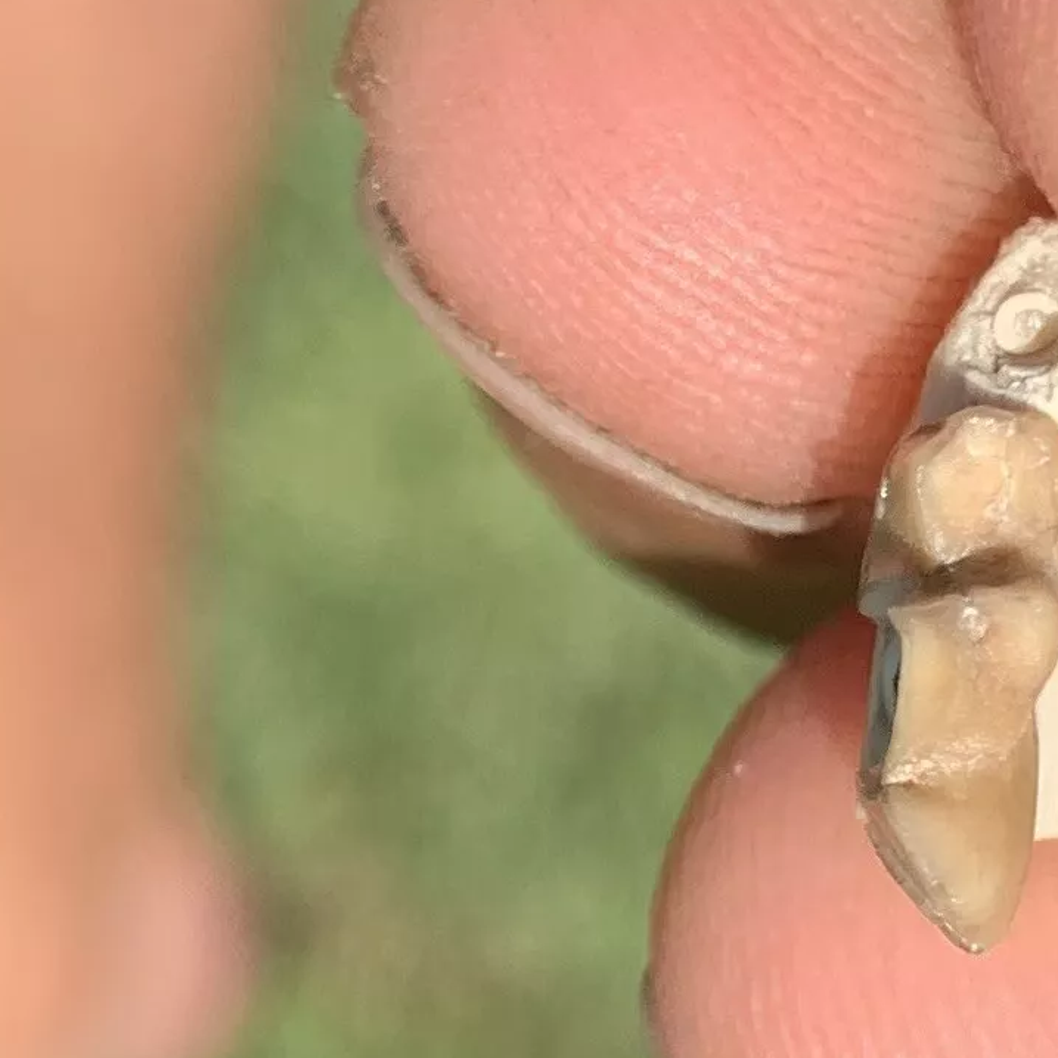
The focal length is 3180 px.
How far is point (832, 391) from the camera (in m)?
0.07
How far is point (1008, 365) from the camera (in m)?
0.06
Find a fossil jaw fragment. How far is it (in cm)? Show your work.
Position in the image: (993, 592)
Edge pixels: (951, 933), (1042, 227)
Size in pixels = sqrt((1042 - 951)^2 + (933 - 227)^2) = 712 px
True size ≈ 1.4 cm
Distance = focal length * true size / size in pixels = 3180 * 1.4 / 712 = 6.3 cm
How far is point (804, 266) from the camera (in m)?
0.07
